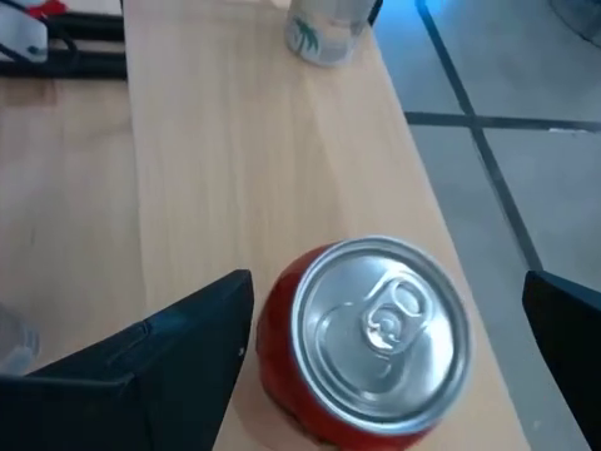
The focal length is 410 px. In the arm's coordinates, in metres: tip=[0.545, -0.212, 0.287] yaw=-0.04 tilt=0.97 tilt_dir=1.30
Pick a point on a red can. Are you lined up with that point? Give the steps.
Red can: at (369, 345)
Spot straight below the gripper: (363, 325)
Error right in the picture: about 0.003 m
Error up in the picture: about -0.006 m
Picture right, in the arm's axes = (cos(yaw), sin(yaw)) = (cos(-0.04), sin(-0.04)) = (0.999, -0.040)
Picture up, in the arm's axes = (-sin(yaw), cos(yaw)) = (0.040, 0.999)
Move = error right * picture right + error up * picture up = 0.003 * (0.999, -0.040) + (-0.006) * (0.040, 0.999) = (0.003, -0.006) m
Target = tip + move = (0.545, -0.212) + (0.003, -0.006) = (0.548, -0.218) m
Distance to move = sqrt(0.003^2 + (-0.006)^2) = 0.007 m
Lined up (within 0.02 m)? 0.007 < 0.02, so yes
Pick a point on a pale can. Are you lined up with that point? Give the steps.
Pale can: at (326, 29)
Spot straight below the gripper: (363, 325)
Error right in the picture: about -0.013 m
Error up in the picture: about 0.225 m
Picture right, in the arm's axes = (cos(yaw), sin(yaw)) = (cos(-0.04), sin(-0.04)) = (0.999, -0.040)
Picture up, in the arm's axes = (-sin(yaw), cos(yaw)) = (0.040, 0.999)
Move = error right * picture right + error up * picture up = -0.013 * (0.999, -0.040) + 0.225 * (0.040, 0.999) = (-0.004, 0.225) m
Target = tip + move = (0.545, -0.212) + (-0.004, 0.225) = (0.541, 0.013) m
Distance to move = sqrt((-0.004)^2 + 0.225^2) = 0.225 m
Lined up (within 0.02 m)? 0.225 >= 0.02, so no
